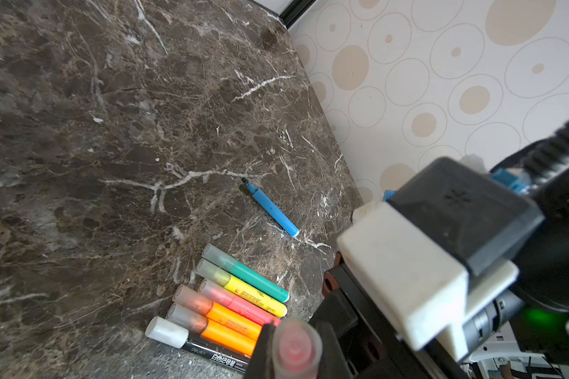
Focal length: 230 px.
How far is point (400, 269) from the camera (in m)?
0.063
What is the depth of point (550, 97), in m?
0.491
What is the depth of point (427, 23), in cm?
54.8
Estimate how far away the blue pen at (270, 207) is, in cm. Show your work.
True size ≈ 12.1 cm
Edge pixels: (242, 178), (297, 235)
Size in the image = √((297 − 242)² + (235 − 178)²) = 79 px
Distance from the camera = focal length × true size / size in the image = 230 × 12.1 / 79 = 35.2 cm
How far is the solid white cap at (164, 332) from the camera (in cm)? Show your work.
True size ≈ 3.4 cm
Edge pixels: (148, 325), (186, 341)
Size in the image = √((186 − 148)² + (341 − 325)²) = 41 px
Distance from the camera = focal length × true size / size in the image = 230 × 3.4 / 41 = 19.1 cm
